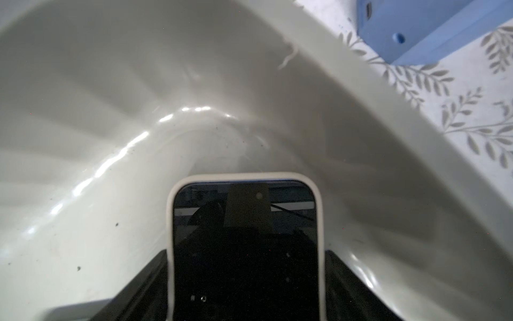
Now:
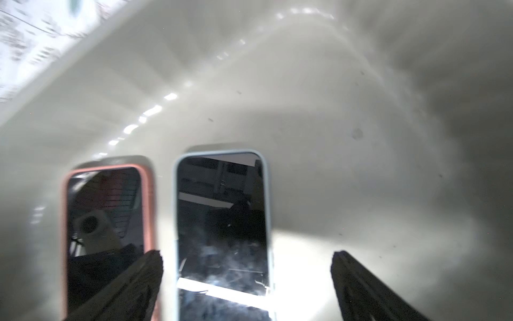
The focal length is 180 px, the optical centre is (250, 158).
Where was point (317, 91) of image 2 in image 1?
[149, 197]
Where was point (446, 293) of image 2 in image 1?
out of view
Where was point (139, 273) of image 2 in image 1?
on the gripper
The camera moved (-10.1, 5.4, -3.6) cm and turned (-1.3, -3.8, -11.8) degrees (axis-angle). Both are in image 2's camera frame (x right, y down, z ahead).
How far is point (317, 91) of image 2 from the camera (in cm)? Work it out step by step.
In image 1: (149, 197)
Lens distortion: small
With the camera's turn undone = (149, 197) rotated by (1.3, 3.8, 11.8) degrees = (159, 172)
Disparity in x = 159 − 317 = -158 px
Pixels from centre = 159 − 250 = -91 px
Depth = (focal length × move right − pixels from centre × move ahead) / disparity = (180 × (-10.1) − (-91) × (-3.6)) / (-158) = (-1818 − 327.6) / (-158) = -2145.6 / (-158) = 13.6 cm
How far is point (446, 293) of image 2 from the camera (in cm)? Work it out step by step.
In image 1: out of view, so can't triangulate
Estimated depth ≈ 12.4 cm
